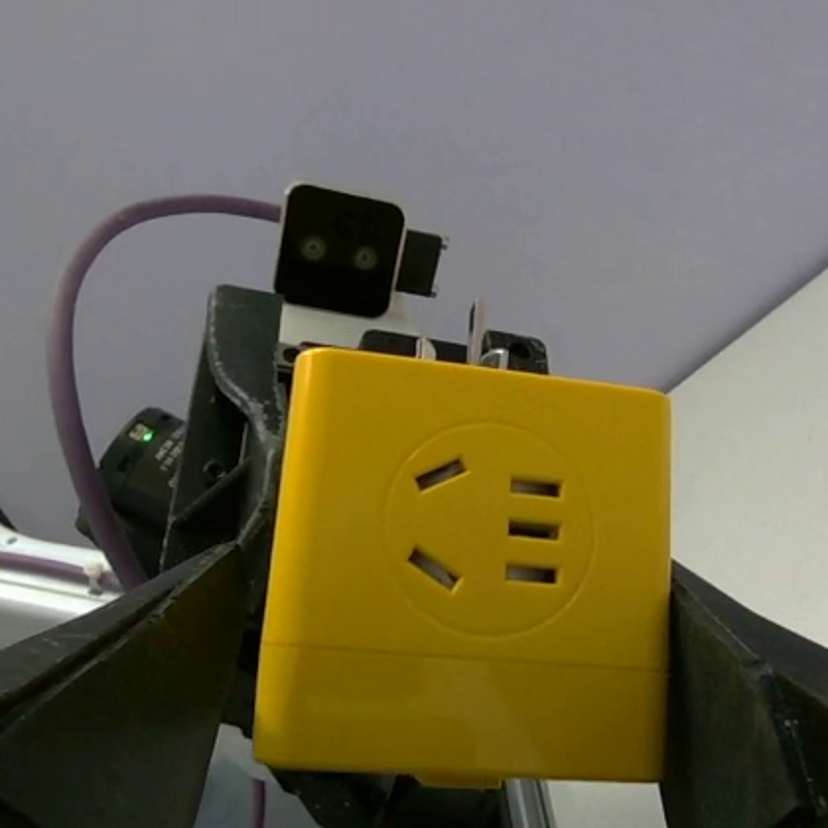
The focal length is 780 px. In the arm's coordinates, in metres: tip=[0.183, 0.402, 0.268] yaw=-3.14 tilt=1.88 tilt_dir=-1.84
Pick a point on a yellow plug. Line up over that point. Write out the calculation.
Yellow plug: at (472, 572)
Where the gripper would land: below the image
Offset right in the image ~ 0.020 m
Offset up in the image ~ -0.034 m (measured parallel to the ground, though from here the point appears above the landing spot)
Image right, in the arm's axes = (cos(yaw), sin(yaw)) = (cos(-3.14), sin(-3.14)) = (-1.000, -0.002)
Image up, in the arm's axes = (-sin(yaw), cos(yaw)) = (0.002, -1.000)
Move = offset right * image right + offset up * image up = 0.020 * (-1.000, -0.002) + (-0.034) * (0.002, -1.000) = (-0.020, 0.034) m
New position = tip + move = (0.183, 0.402) + (-0.020, 0.034) = (0.163, 0.436) m
Length of the move = sqrt((-0.020)**2 + 0.034**2) = 0.039 m
Lined up already (within 0.02 m)? 0.039 >= 0.02, so no
